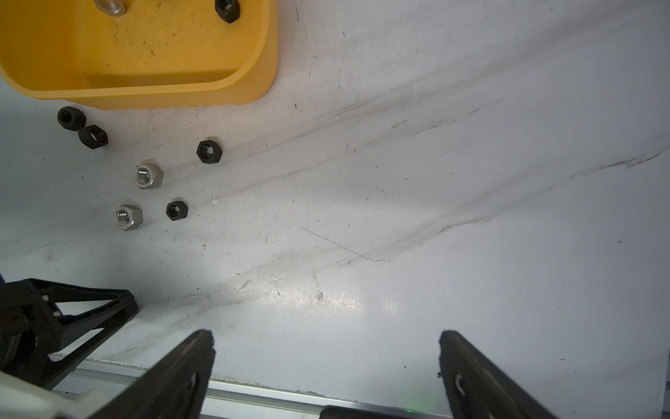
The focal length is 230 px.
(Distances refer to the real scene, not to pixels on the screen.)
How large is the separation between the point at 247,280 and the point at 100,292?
13.9 cm

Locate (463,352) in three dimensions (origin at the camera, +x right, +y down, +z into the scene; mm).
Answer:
(47, 45, 80)

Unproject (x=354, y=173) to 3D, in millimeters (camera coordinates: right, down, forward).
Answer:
(29, -34, 240)

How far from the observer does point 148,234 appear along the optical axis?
0.858 ft

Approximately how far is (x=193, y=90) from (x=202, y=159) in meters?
0.07

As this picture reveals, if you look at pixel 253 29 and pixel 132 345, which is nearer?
pixel 253 29

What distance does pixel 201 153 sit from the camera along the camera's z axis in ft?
0.80

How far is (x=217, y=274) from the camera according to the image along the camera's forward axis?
0.26 meters

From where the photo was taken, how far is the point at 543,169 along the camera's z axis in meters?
0.22

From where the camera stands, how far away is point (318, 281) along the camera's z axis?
0.25m

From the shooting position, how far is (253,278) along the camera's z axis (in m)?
0.25

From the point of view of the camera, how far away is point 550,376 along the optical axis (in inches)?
9.05

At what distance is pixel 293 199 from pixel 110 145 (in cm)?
21.6

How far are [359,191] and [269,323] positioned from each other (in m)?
0.16

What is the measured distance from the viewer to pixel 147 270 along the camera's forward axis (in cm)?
26.3

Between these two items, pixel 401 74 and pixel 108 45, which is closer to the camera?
pixel 401 74

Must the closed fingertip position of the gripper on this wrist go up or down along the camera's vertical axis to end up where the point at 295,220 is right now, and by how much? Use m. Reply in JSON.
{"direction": "up", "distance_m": 0.040}

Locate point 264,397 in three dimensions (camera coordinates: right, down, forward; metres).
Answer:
(-0.068, 0.192, 0.257)

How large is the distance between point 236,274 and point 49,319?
0.468ft

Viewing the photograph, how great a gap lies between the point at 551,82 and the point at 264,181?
293 mm

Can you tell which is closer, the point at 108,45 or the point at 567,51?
the point at 567,51

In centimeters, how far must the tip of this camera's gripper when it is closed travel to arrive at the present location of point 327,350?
17.7

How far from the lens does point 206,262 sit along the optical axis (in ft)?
0.84

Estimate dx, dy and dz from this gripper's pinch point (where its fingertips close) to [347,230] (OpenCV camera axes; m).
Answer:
(0.021, -0.031, 0.147)

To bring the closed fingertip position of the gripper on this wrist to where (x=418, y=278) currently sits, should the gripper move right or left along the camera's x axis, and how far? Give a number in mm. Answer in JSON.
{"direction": "right", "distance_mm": 93}
